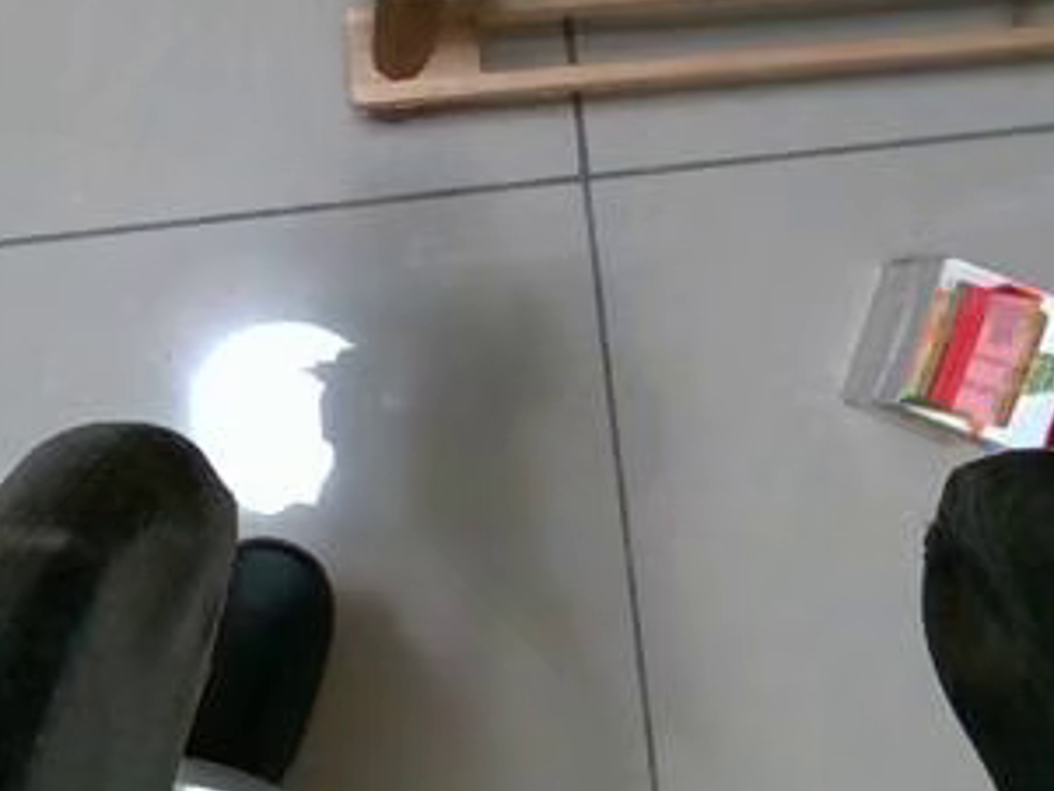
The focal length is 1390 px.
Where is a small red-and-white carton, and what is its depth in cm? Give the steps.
Location: (978, 355)
Edge pixels: (971, 438), (1021, 281)
Size in the image = sqrt((1021 - 971)^2 + (438 - 281)^2) = 165 px
True size ≈ 7.1 cm
Distance from the camera = focal length * true size / size in the image = 1390 * 7.1 / 165 = 59.8 cm
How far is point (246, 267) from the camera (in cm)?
64.8
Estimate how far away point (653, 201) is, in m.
0.656
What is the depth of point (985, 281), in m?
0.595
